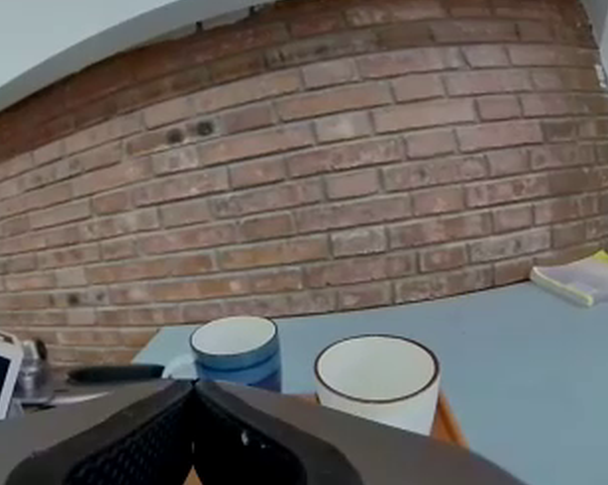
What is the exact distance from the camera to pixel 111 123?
566 mm

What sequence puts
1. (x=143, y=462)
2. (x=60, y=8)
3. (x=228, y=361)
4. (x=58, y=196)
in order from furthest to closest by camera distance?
1. (x=58, y=196)
2. (x=60, y=8)
3. (x=228, y=361)
4. (x=143, y=462)

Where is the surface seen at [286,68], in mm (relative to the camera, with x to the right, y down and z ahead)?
(-18, -356, 579)

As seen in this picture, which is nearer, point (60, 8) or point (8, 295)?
point (60, 8)

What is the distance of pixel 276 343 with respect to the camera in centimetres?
24.0

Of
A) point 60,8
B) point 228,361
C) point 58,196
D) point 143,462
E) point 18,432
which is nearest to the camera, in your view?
point 18,432

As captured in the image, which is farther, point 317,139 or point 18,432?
point 317,139

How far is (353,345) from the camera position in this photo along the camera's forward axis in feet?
0.731

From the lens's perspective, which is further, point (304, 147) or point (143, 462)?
point (304, 147)

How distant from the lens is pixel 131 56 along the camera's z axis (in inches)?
21.40

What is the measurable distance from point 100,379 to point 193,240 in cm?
45.7

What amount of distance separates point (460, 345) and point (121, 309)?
71.6 cm

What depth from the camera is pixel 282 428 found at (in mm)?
76

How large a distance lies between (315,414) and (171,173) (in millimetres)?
619

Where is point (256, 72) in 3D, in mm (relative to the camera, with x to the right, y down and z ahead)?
(-80, -354, 576)

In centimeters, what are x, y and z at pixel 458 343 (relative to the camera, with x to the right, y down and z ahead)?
(26.0, 16.1, 49.6)

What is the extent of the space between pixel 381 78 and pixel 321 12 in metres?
0.184

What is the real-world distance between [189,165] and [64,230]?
1.273 feet

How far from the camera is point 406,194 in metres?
0.634

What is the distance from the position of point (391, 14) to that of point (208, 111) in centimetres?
44.5

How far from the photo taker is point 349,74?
0.590m

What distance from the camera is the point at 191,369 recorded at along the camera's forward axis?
0.238 m

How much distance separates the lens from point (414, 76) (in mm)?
598
